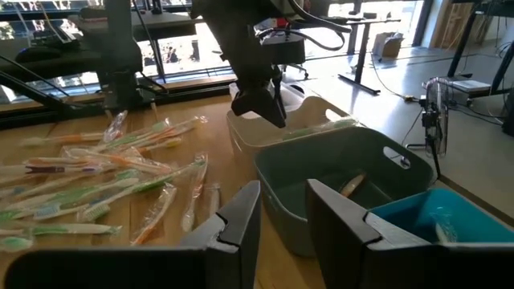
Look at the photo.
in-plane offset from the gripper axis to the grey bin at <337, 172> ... Right: 4.4 inches and down: 5.4 inches
